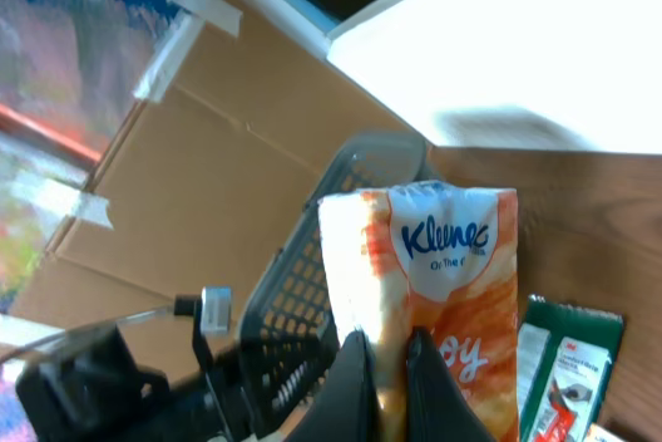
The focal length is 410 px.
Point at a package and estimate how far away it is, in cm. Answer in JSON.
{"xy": [418, 236], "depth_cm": 8.7}
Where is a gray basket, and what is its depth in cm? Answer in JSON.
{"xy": [379, 160], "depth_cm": 69.7}
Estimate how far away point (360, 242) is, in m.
0.08
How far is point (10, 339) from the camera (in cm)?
72.8
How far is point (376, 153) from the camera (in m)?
0.69
